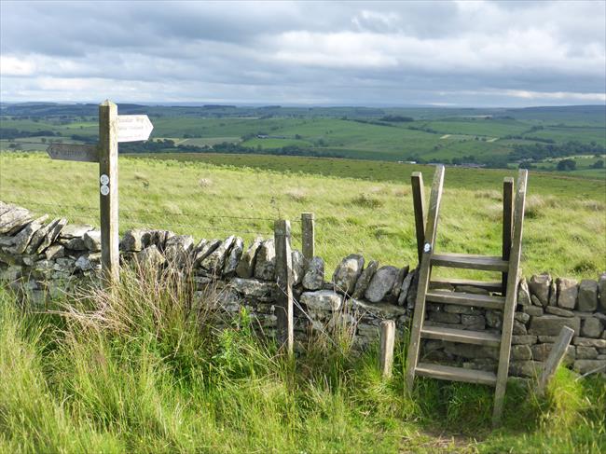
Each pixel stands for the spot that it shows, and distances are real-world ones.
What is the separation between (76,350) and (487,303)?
3.71 m

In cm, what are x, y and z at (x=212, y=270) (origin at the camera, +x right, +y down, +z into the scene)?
(-95, 46, 617)

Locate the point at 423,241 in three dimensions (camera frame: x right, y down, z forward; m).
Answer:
(1.20, 0.15, 5.84)

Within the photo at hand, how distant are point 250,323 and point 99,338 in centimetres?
141

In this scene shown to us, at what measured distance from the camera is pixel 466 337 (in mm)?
5273

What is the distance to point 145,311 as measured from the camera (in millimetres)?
5762

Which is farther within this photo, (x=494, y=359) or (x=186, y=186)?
(x=186, y=186)

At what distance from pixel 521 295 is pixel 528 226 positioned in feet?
33.2

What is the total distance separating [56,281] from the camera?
268 inches

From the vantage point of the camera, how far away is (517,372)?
5.41 m

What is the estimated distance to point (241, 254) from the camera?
20.3 feet

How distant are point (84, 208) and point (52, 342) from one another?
877cm

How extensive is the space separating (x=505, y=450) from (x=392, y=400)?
102 centimetres

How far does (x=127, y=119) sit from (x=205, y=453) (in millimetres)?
3525

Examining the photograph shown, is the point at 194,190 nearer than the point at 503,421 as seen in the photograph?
No

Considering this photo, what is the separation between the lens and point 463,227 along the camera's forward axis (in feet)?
47.4

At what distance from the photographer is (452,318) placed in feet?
18.5

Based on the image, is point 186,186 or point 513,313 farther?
point 186,186

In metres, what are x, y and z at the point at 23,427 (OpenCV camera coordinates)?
(-2.16, 1.55, 4.56)

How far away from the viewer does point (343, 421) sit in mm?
4820

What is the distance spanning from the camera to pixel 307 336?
19.5 feet
